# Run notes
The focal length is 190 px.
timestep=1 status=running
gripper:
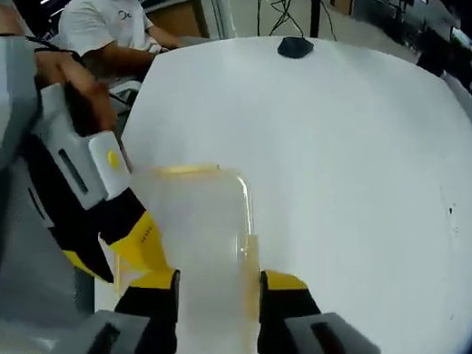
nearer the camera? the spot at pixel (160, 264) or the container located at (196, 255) The spot at pixel (160, 264).
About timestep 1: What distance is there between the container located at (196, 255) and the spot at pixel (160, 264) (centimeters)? Around 9 centimetres.
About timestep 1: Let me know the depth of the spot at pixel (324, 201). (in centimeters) Around 21 centimetres.
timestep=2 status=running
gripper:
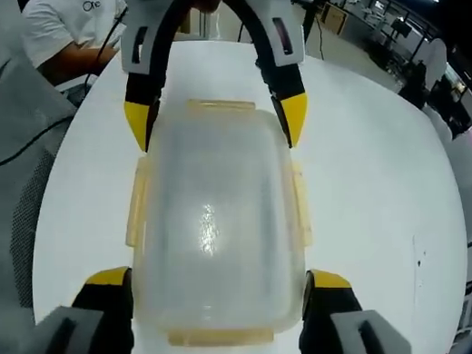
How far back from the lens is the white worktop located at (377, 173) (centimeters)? Around 26 centimetres.
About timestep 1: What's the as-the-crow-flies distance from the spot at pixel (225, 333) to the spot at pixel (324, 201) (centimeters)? Around 19 centimetres.
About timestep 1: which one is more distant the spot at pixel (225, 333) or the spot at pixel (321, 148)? The spot at pixel (321, 148).
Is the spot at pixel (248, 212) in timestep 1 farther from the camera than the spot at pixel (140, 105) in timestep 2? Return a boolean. True
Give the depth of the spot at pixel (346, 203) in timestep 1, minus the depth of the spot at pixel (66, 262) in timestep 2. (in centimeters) 7 centimetres.
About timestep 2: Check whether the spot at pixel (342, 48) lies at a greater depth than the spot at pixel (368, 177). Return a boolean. True
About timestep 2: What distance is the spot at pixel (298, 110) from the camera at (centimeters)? Around 13 centimetres.
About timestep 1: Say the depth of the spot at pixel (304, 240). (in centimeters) Around 19 centimetres.
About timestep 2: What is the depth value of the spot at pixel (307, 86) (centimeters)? Around 32 centimetres.
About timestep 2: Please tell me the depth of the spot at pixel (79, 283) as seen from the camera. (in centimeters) Around 13 centimetres.
